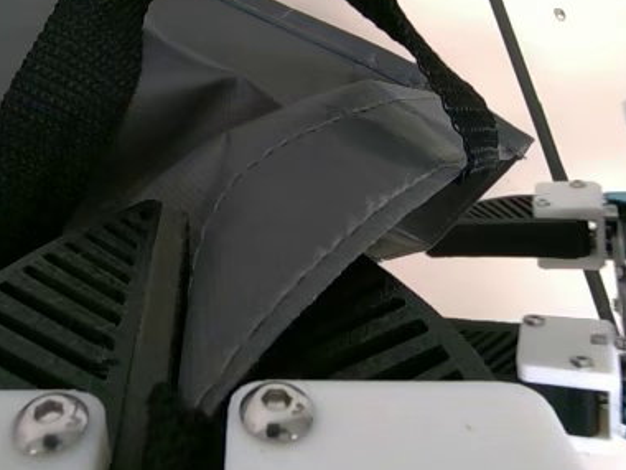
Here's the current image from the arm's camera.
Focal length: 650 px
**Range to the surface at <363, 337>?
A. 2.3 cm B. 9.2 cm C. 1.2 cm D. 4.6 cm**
B

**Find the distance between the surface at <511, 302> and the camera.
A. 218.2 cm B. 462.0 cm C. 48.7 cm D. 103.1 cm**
C

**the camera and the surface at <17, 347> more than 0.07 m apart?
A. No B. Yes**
B

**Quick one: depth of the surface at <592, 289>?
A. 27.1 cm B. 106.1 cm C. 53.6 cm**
C

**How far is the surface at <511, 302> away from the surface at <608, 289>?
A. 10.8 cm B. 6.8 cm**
A

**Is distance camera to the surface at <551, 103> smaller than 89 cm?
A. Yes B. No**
A

